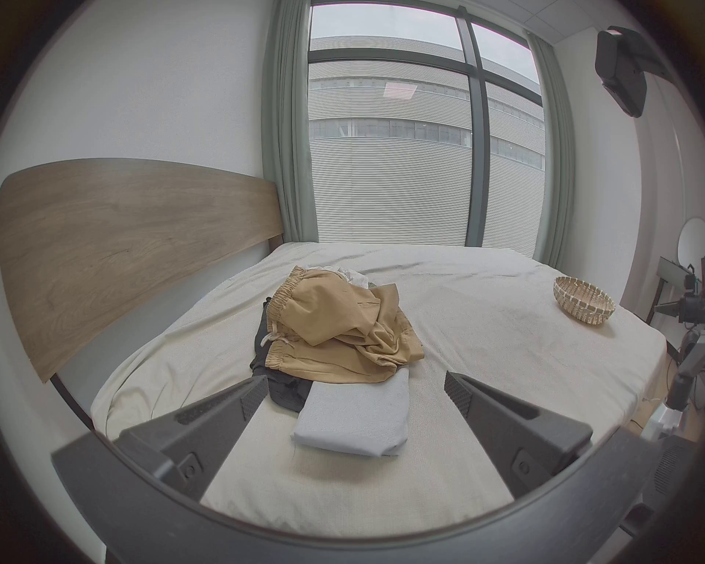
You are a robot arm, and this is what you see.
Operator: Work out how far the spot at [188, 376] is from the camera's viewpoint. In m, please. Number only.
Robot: 0.278
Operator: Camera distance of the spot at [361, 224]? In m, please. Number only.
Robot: 1.515
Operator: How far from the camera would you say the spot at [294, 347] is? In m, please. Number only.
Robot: 0.325
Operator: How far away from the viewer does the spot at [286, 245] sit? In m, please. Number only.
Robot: 1.348
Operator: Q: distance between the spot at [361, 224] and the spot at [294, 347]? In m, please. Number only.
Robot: 1.337
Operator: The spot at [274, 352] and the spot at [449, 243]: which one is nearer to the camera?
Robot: spot at [274, 352]
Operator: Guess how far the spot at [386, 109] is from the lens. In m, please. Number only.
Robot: 1.170
